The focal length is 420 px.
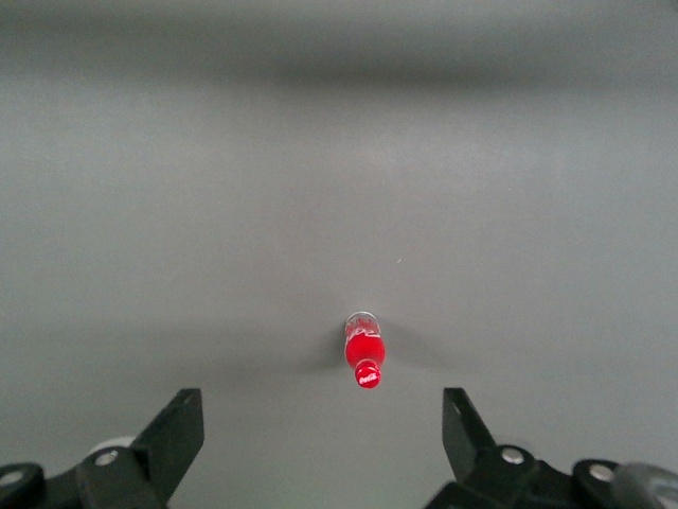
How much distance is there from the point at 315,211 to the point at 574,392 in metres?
0.494

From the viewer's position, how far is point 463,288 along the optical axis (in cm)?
63.2

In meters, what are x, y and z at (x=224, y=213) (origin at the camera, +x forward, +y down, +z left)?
(0.614, -0.055, 0.178)

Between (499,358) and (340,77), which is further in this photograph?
(499,358)

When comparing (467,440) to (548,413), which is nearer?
(467,440)

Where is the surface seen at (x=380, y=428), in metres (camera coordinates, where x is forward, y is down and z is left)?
(0.665, 0.280, -0.056)

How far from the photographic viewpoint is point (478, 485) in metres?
0.091

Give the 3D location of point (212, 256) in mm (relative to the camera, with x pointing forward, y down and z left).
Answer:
(623, 7, 197)

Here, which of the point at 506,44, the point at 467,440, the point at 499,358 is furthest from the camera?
the point at 499,358

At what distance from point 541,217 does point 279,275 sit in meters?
0.395

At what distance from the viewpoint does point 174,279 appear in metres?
0.627

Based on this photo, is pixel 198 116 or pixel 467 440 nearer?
pixel 467 440

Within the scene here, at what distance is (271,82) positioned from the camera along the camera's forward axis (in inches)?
23.22

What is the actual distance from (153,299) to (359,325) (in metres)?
0.312

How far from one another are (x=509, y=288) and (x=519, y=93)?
28.1 centimetres

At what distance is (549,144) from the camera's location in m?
0.604

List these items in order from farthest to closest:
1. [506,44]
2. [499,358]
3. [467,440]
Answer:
[499,358]
[506,44]
[467,440]

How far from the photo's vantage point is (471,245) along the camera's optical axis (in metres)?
0.623

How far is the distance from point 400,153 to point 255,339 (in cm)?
35.3

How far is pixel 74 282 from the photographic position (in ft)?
2.062

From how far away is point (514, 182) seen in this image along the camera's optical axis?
0.610 metres

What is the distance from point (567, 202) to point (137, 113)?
627 millimetres

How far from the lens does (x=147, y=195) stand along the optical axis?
2.003 ft
